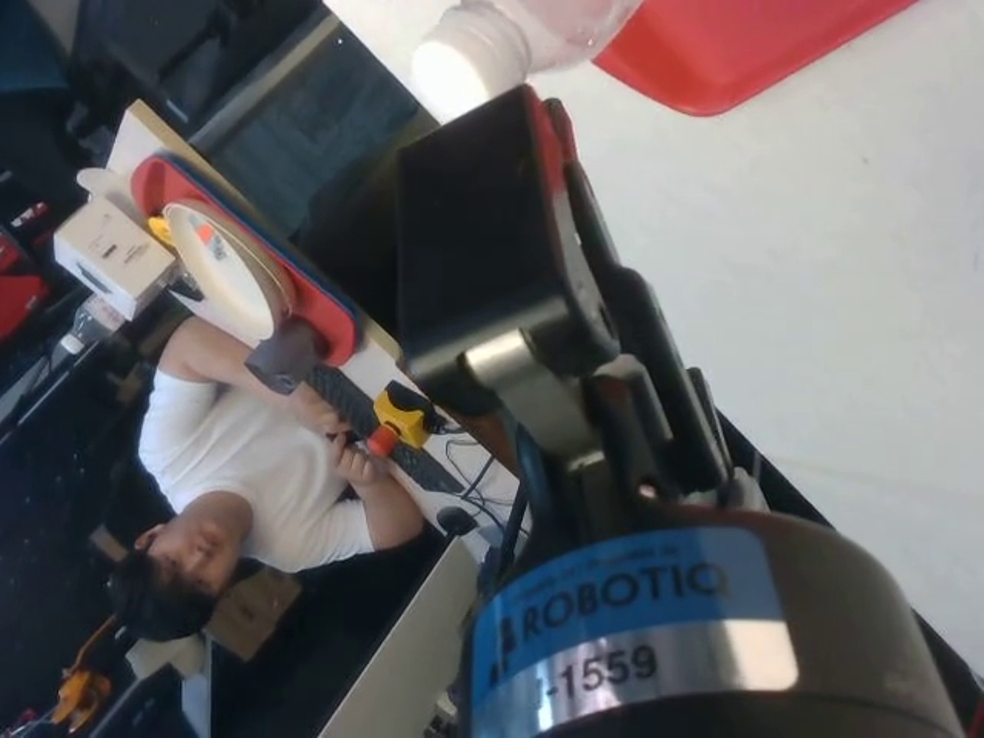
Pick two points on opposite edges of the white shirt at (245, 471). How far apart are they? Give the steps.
Real span ≈ 54.0 cm
Endpoints: (147, 411), (373, 549)
Apparent span = √((373 − 147)² + (549 − 411)²) = 265 px
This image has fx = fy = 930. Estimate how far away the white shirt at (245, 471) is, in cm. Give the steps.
Distance from the camera = focal length × real span ÷ apparent span = 930 × 54.0 ÷ 265 = 189.5 cm
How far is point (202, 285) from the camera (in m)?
1.423
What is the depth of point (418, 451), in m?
1.610
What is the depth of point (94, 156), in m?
2.877
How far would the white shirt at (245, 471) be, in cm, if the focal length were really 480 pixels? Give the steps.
Distance from the camera = focal length × real span ÷ apparent span = 480 × 54.0 ÷ 265 = 97.8 cm
